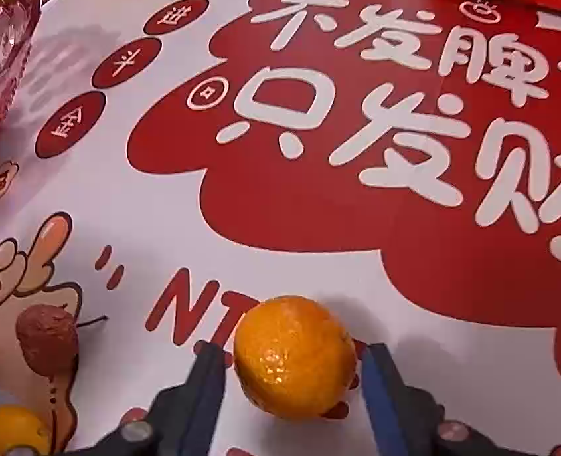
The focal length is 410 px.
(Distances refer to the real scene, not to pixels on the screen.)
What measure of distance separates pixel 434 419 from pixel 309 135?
15.6 cm

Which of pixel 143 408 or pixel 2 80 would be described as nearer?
pixel 143 408

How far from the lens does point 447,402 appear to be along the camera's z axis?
0.424 feet

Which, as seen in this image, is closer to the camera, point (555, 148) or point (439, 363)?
point (439, 363)

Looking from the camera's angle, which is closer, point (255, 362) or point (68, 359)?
point (255, 362)

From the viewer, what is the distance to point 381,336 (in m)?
0.15

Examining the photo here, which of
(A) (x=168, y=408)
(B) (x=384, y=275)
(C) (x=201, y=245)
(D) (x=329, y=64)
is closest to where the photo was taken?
(A) (x=168, y=408)

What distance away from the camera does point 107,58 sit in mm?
294

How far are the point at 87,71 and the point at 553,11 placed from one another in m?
0.39

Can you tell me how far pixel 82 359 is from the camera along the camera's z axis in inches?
6.36

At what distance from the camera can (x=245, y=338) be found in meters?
0.12

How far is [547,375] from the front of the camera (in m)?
0.12

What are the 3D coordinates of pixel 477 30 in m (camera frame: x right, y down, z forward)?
(0.137, -0.142, 0.239)

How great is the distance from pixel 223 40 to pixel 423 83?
145mm

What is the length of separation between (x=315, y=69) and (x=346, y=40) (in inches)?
1.47

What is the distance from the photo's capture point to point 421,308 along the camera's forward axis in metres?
0.15

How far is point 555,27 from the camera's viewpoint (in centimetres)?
23.6

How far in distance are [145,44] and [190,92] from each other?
9.5 centimetres

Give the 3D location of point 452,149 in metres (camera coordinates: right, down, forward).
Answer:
(0.085, -0.039, 0.187)

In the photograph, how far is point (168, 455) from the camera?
0.07 metres

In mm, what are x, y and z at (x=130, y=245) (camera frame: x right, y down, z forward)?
(-73, 8, 189)

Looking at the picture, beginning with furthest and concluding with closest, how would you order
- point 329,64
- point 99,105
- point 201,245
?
point 99,105 → point 329,64 → point 201,245

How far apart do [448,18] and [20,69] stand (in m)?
0.31
